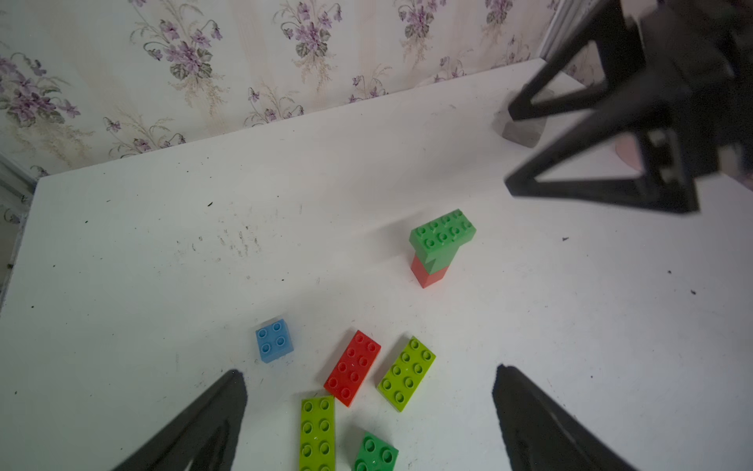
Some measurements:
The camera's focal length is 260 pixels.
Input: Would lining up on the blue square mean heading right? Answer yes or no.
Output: no
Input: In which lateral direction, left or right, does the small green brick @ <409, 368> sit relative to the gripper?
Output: right
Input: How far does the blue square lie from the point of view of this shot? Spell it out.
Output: eleven inches
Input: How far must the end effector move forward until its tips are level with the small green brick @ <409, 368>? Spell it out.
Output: five inches
